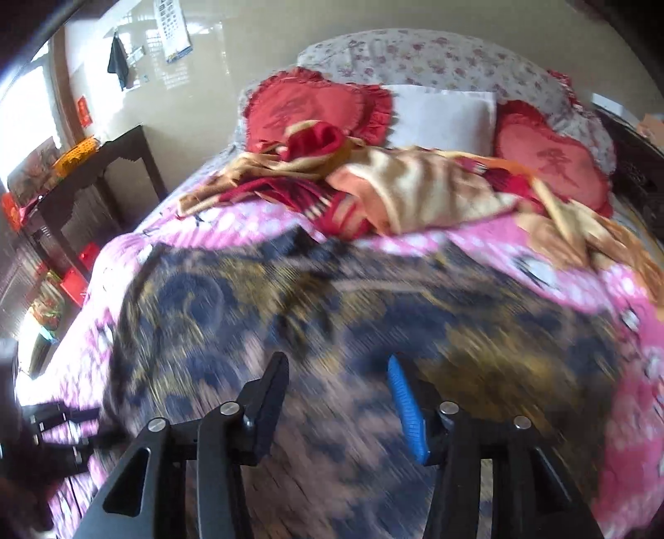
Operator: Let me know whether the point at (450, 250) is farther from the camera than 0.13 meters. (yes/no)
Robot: yes
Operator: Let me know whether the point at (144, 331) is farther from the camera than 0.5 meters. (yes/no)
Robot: no
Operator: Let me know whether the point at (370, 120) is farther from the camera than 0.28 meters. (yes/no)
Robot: yes
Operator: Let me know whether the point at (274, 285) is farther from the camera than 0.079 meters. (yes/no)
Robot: yes
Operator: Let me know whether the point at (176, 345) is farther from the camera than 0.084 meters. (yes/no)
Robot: yes
